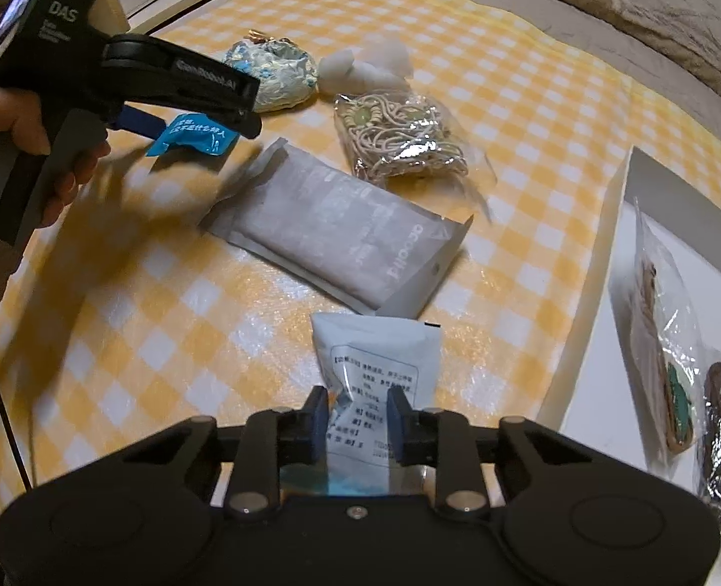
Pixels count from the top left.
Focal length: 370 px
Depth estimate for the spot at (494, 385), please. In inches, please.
About 7.1 in

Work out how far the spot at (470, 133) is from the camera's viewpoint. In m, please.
About 0.276 m

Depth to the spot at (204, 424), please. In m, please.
About 0.084 m

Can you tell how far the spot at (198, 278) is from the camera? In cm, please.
About 20.3 cm

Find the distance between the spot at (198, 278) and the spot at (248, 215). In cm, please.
About 4.7 cm

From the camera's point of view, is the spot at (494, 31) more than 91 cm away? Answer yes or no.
No

